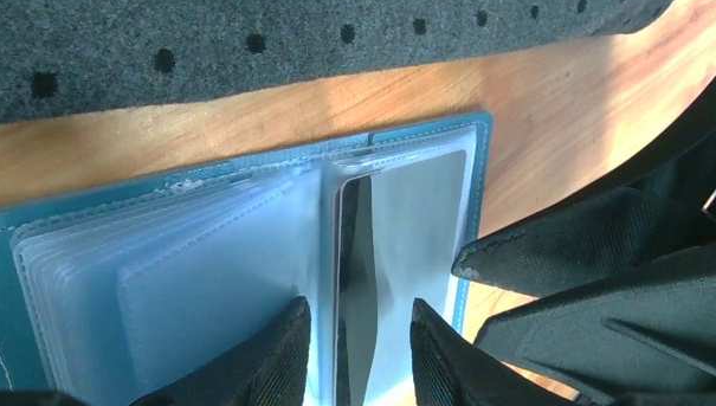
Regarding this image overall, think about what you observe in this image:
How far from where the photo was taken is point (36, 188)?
96 millimetres

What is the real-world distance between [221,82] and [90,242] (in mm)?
42

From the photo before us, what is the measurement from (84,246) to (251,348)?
0.129 ft

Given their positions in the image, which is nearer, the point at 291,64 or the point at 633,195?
the point at 291,64

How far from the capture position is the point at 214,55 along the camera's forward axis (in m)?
0.103

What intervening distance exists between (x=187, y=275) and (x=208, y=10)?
58 mm

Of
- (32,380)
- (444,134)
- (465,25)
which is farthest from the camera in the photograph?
(444,134)

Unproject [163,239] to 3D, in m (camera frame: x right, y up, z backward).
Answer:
(-0.043, -0.008, -0.112)

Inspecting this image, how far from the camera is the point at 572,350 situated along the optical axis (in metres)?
0.146

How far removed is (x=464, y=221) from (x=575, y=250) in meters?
0.040

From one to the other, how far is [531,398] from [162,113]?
0.089 m

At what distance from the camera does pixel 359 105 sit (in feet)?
0.478

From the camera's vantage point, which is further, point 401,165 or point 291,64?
point 401,165

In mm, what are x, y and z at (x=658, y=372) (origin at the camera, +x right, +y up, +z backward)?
(90, -51, -148)

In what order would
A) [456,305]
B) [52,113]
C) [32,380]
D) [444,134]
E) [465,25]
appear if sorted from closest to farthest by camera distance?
[52,113] → [32,380] → [465,25] → [444,134] → [456,305]

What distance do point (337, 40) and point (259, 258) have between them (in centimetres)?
5.7

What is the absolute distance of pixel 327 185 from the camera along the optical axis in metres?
0.140

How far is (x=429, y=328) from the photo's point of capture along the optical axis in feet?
0.368

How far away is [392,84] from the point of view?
152 millimetres

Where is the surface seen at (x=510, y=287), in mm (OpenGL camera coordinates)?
(56, -31, -187)

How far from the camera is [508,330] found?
14.5 centimetres

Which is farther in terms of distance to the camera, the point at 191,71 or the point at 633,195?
the point at 633,195

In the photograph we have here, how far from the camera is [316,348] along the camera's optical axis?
160 millimetres
